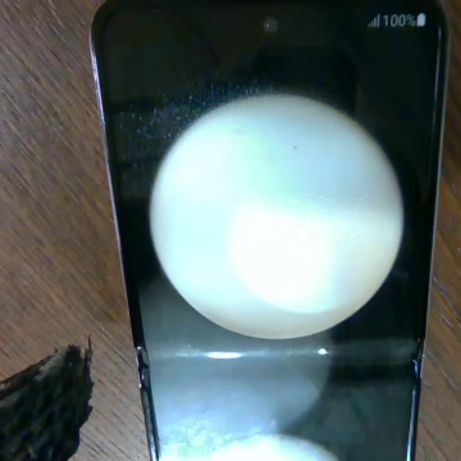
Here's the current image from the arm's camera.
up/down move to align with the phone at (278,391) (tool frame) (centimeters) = down by 1.4
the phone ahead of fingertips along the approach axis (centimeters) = 1.0
